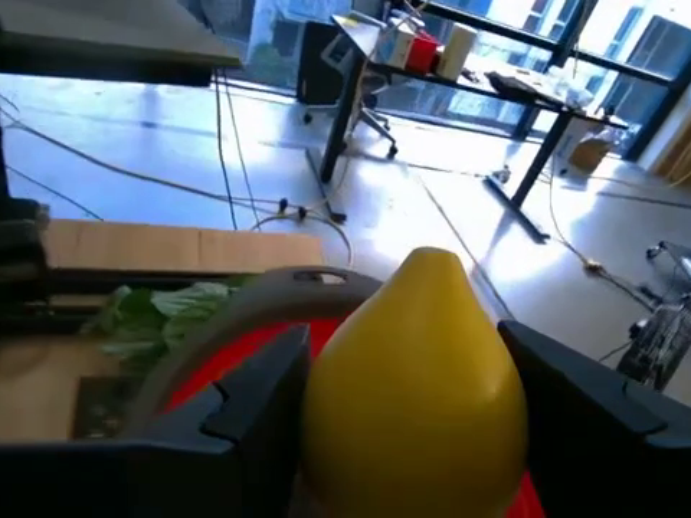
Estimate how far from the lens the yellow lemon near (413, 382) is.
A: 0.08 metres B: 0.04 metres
A
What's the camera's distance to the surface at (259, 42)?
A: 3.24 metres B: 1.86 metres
A
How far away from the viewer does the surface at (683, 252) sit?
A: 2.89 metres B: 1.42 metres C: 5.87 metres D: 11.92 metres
A
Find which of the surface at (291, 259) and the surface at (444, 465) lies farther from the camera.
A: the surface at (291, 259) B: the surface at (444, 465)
A
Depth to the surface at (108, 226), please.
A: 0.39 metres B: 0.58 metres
B
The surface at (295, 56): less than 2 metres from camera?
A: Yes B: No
B
